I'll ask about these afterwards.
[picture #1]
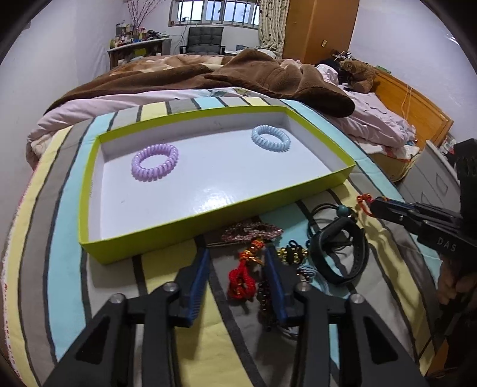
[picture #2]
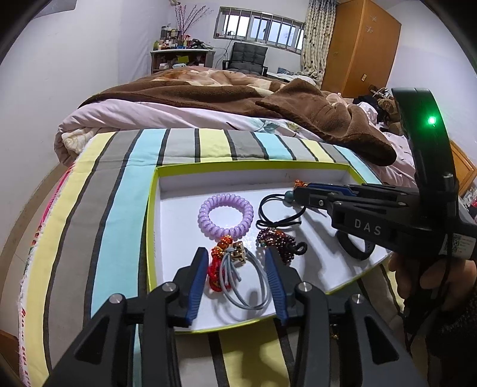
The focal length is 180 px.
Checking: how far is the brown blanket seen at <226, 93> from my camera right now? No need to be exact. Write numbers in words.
fifty-eight centimetres
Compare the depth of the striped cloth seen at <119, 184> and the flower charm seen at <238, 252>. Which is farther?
the striped cloth
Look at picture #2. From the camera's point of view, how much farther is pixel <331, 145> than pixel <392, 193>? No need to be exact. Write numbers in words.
twenty-five centimetres
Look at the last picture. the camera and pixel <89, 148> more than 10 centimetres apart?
yes
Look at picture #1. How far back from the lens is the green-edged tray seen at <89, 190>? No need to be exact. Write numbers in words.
twelve centimetres
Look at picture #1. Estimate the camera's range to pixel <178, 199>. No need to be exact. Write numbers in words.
sixteen centimetres
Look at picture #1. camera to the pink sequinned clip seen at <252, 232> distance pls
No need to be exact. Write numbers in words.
fourteen centimetres
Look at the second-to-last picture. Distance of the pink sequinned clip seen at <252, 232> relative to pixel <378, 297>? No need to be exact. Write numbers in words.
fourteen centimetres
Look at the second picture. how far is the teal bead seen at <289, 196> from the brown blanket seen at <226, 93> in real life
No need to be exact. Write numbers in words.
fifty-six centimetres
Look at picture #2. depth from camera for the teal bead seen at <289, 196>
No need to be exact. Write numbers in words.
twenty centimetres
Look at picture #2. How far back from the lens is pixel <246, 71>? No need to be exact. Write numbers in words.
one hundred seventy-six centimetres
